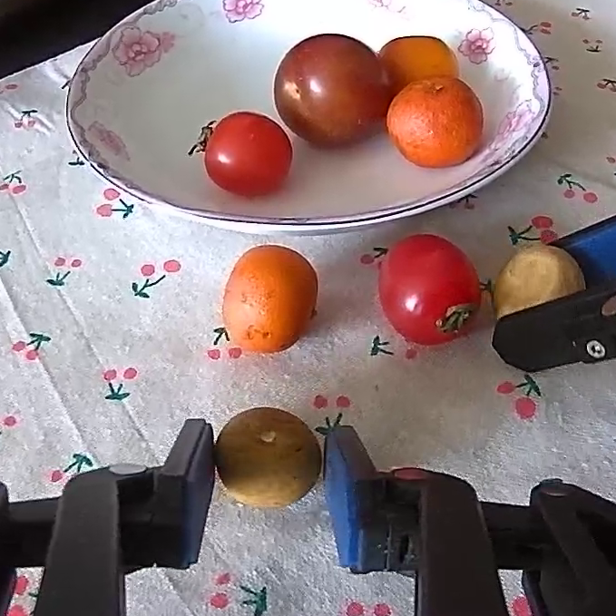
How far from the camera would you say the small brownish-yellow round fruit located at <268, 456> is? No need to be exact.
14 centimeters.
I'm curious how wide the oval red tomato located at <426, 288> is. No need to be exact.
3 centimeters.
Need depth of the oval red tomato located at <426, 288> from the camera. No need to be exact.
18 centimeters.
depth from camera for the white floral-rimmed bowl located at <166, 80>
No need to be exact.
28 centimeters.
